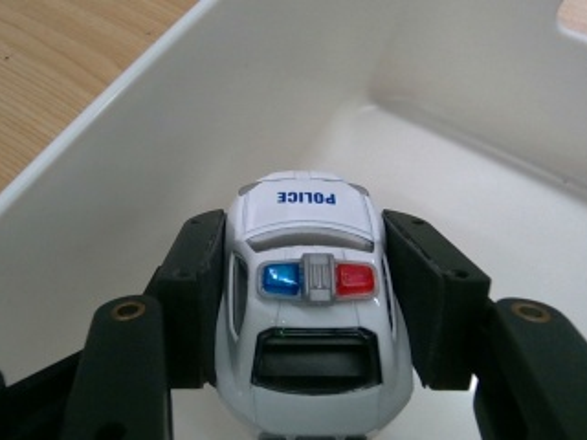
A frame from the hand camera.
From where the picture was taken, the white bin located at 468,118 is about 17 cm away.
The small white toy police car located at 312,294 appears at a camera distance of 8 cm.
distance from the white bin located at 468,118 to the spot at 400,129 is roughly 3 cm
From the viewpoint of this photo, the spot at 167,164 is 10 cm away.
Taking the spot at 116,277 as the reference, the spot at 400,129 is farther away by 8 cm.
